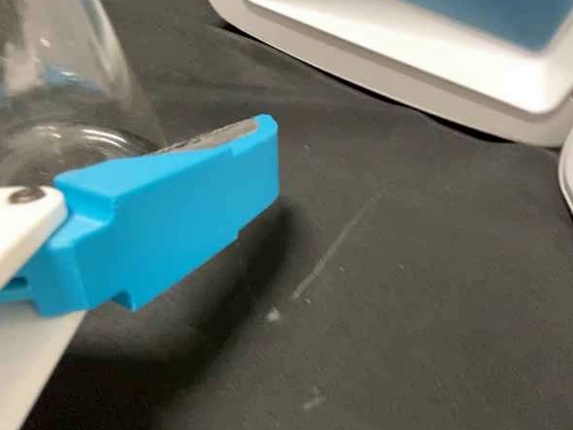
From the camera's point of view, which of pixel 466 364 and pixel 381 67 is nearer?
pixel 466 364

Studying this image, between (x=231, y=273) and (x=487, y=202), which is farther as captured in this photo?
(x=487, y=202)

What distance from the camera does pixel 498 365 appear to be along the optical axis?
0.179 meters

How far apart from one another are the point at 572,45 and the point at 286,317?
251 mm

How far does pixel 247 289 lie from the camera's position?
181mm

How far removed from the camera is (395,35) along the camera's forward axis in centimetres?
28.6

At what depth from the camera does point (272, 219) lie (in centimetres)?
20.7

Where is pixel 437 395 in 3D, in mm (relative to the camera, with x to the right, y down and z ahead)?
(59, 70, 167)

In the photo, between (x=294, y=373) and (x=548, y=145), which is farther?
(x=548, y=145)

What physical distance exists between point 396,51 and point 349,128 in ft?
0.200

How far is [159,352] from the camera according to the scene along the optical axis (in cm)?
15.8

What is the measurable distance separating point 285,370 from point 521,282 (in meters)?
0.127

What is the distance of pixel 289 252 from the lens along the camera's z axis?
19.6 cm

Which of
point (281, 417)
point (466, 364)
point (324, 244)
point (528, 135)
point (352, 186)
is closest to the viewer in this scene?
point (281, 417)

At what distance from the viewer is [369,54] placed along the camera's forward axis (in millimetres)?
272

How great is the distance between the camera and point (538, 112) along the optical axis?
25.7 cm

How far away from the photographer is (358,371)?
0.167 m

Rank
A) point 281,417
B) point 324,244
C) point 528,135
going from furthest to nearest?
point 528,135
point 324,244
point 281,417

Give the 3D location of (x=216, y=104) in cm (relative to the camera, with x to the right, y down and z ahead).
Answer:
(-4.2, -6.7, 25.3)

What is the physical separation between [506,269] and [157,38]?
0.255m

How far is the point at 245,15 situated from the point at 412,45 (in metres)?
0.114

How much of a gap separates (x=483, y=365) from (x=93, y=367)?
0.501 ft

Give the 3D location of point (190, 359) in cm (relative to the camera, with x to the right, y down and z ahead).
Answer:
(-3.6, 5.4, 15.9)
